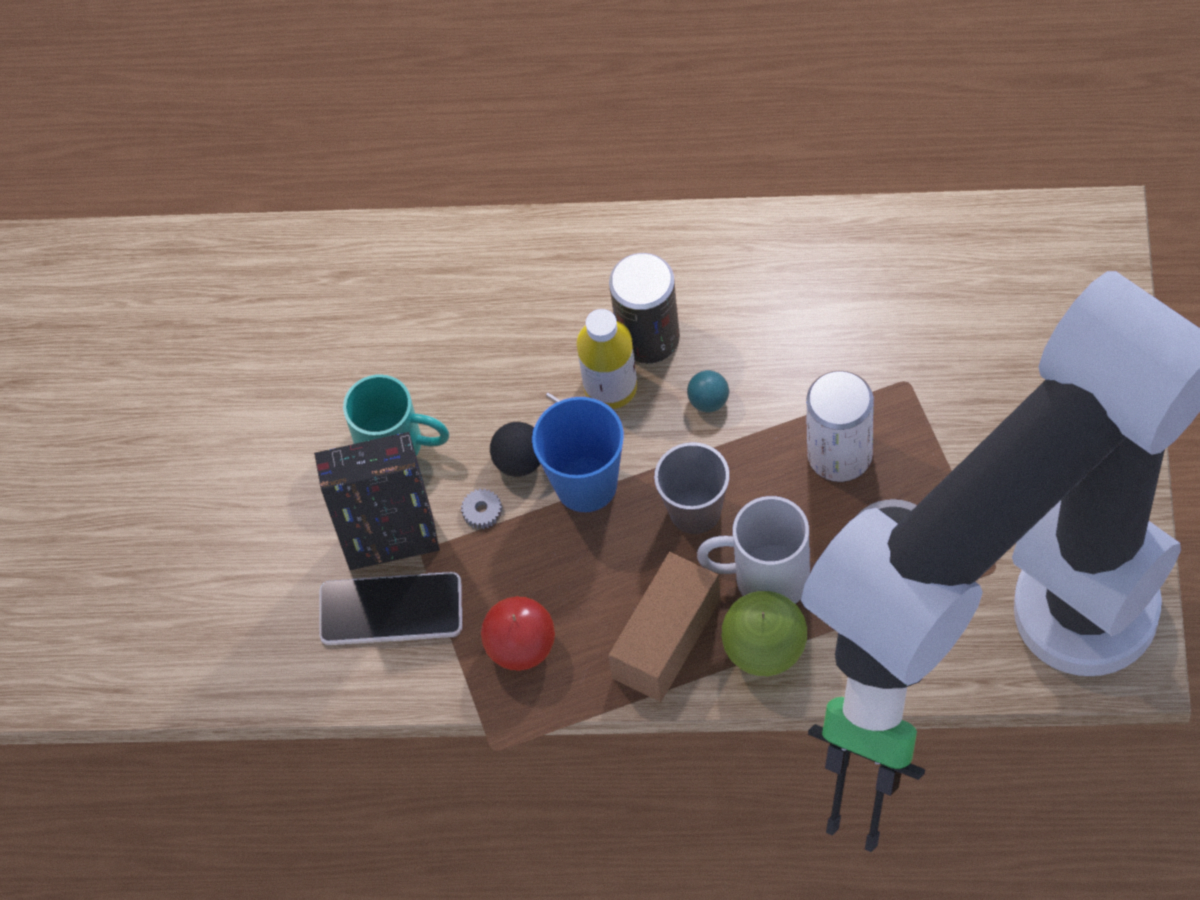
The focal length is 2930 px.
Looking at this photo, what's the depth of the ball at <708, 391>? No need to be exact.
about 3.0 metres
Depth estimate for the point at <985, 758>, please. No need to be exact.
about 3.6 metres
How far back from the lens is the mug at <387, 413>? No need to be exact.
about 3.0 metres
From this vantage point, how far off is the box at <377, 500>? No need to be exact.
about 2.9 metres
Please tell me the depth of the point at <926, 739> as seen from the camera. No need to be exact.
about 3.6 metres
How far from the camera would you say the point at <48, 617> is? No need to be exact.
about 3.0 metres
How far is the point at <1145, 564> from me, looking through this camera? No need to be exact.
about 2.7 metres
